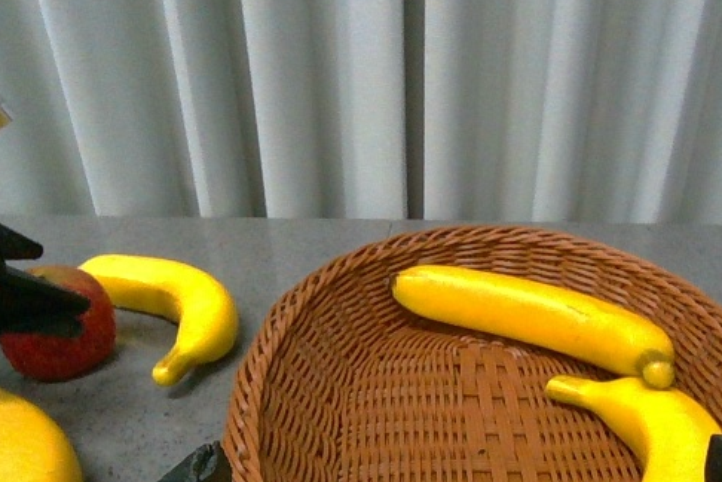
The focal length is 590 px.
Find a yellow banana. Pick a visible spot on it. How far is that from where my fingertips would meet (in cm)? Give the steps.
Where the fingertips would meet: at (448, 454), depth ≈ 10.0 cm
Yellow banana: at (560, 320), depth ≈ 35.8 cm
Forward = object depth - fingertip depth = 35.8 - 10.0 = 25.8 cm
Right of the fingertips ≈ 8.8 cm
Down from the fingertips ≈ -2.3 cm
Total distance = sqrt(forward^2 + right^2 + down^2) = sqrt(25.8^2 + 8.8^2 + (-2.3)^2) = 27.4 cm
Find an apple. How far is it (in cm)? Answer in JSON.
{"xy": [42, 357], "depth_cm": 36.8}
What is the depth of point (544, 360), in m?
0.377
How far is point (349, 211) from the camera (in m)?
0.663
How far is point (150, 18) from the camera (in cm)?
57.3
